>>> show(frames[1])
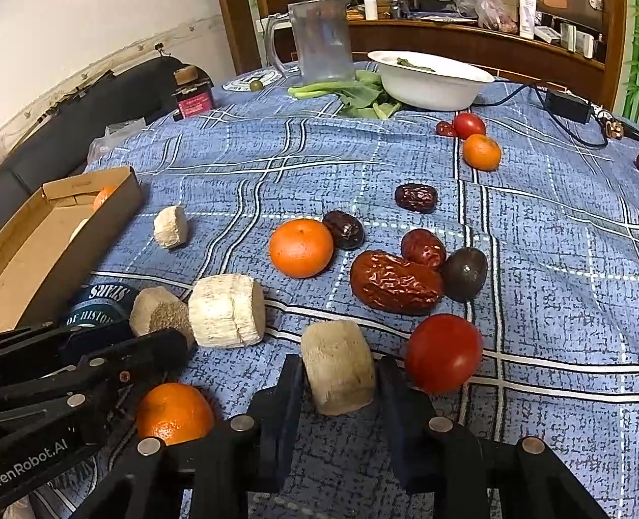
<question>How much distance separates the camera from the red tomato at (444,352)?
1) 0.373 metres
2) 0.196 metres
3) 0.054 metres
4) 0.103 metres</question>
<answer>4</answer>
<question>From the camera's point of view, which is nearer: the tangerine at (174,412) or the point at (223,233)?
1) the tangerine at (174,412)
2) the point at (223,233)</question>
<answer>1</answer>
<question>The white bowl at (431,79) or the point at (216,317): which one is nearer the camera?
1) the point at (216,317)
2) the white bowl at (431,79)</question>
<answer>1</answer>
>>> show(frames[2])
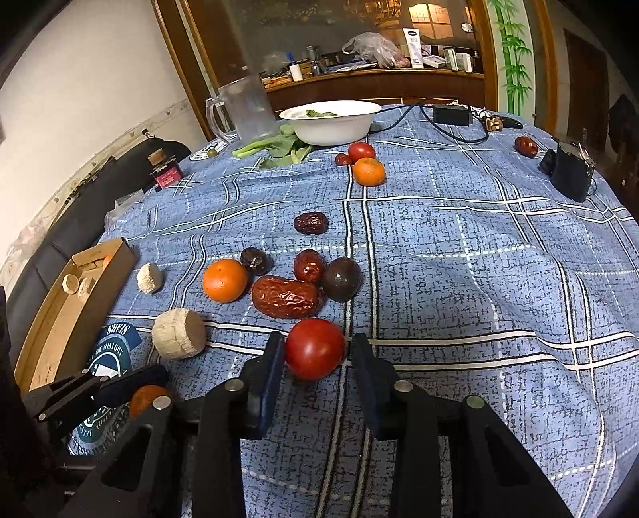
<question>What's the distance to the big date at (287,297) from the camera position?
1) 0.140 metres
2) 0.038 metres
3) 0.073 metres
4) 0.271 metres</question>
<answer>1</answer>
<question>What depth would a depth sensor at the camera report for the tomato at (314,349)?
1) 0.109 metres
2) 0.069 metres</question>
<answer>1</answer>
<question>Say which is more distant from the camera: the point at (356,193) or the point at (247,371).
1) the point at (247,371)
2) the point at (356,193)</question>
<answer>2</answer>
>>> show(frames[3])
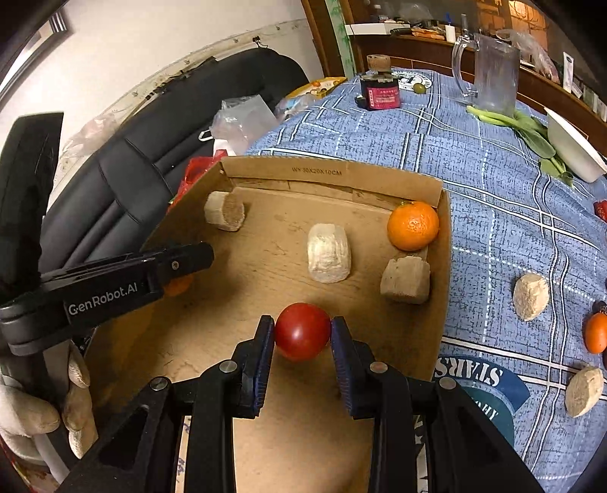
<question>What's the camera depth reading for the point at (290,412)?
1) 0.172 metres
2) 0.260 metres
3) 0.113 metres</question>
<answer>3</answer>
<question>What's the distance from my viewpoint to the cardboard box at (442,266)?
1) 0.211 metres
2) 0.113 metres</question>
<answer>2</answer>
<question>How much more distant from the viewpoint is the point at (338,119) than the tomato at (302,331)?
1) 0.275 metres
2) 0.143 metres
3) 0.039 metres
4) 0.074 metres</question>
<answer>2</answer>
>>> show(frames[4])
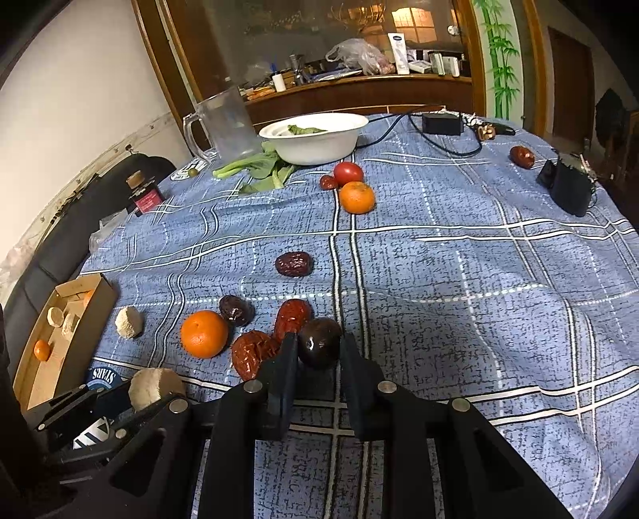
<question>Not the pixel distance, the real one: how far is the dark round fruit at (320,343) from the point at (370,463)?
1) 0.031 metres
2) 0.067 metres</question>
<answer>2</answer>
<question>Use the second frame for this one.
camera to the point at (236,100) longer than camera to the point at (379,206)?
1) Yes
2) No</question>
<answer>1</answer>
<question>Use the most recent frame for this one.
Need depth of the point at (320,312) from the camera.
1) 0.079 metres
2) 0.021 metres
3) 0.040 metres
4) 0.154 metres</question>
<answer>4</answer>
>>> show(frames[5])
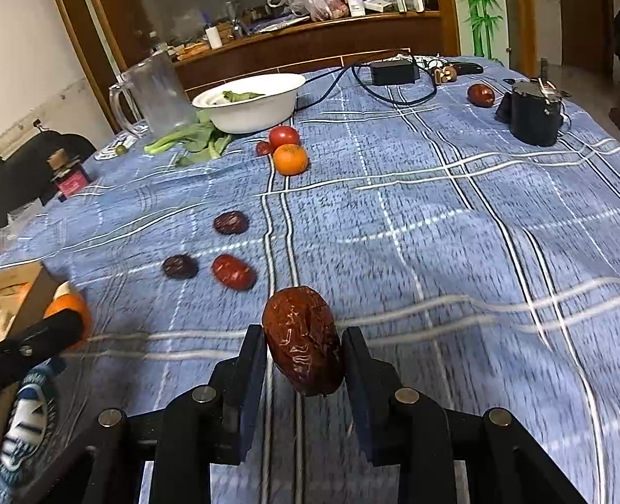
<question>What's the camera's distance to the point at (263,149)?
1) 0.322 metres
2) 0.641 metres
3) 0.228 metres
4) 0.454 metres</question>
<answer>1</answer>
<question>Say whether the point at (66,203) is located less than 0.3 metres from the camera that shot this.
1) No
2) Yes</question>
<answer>1</answer>
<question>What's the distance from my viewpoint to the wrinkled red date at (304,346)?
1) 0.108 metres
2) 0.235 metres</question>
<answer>1</answer>
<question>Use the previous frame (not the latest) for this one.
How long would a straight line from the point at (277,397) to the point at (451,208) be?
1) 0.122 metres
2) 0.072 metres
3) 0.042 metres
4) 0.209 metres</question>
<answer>4</answer>
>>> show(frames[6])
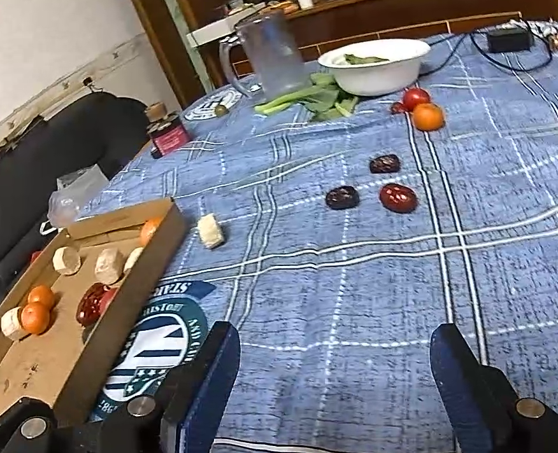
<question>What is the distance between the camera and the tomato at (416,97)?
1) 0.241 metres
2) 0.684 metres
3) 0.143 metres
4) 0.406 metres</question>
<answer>4</answer>
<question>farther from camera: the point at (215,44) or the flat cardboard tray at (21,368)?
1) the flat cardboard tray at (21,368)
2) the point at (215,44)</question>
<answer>2</answer>
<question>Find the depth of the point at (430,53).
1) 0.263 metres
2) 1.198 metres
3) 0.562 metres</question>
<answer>3</answer>
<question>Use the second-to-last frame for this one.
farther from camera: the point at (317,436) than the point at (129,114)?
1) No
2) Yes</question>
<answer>1</answer>
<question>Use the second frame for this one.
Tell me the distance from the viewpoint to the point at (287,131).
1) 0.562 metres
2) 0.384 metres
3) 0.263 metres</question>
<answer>2</answer>
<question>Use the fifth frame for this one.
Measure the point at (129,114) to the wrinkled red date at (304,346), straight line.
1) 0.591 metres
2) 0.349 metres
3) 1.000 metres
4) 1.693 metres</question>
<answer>4</answer>
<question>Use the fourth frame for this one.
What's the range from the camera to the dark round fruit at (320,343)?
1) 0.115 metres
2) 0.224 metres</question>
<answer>1</answer>
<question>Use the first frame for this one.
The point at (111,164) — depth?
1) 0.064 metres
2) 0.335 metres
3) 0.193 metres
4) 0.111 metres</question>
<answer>2</answer>
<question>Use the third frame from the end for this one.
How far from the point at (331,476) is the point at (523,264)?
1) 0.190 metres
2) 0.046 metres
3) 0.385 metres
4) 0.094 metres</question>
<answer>1</answer>
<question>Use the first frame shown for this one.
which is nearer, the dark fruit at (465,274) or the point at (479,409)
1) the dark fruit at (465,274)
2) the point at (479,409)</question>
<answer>2</answer>
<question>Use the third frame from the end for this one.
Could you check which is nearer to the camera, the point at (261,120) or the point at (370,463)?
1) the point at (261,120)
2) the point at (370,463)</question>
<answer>2</answer>
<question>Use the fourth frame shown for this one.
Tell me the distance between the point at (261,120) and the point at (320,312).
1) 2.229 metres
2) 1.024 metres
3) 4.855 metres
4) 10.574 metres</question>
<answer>2</answer>
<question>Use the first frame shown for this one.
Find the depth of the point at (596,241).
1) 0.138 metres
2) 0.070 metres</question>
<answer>1</answer>
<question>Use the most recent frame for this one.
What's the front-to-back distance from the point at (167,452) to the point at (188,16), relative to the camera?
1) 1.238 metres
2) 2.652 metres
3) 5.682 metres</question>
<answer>1</answer>
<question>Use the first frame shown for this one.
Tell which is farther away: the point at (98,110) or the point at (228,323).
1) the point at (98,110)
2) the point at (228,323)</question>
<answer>1</answer>
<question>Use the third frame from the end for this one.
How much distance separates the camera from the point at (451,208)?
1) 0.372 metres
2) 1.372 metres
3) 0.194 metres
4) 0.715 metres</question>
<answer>3</answer>
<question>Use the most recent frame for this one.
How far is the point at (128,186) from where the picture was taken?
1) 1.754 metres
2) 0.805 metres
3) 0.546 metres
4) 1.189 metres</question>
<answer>3</answer>
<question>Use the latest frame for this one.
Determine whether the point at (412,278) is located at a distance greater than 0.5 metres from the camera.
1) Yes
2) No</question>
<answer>2</answer>
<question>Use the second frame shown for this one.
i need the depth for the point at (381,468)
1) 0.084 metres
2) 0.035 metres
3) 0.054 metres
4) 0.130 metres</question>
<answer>1</answer>
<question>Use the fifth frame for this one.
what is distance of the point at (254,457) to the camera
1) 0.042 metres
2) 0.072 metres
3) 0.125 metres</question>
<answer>3</answer>
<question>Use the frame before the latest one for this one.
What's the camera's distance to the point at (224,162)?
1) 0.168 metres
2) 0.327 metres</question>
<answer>2</answer>
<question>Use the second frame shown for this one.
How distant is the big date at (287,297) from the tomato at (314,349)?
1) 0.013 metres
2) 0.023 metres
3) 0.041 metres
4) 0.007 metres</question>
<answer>3</answer>
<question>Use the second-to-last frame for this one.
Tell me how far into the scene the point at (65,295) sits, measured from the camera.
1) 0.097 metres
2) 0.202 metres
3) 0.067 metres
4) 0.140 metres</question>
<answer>4</answer>
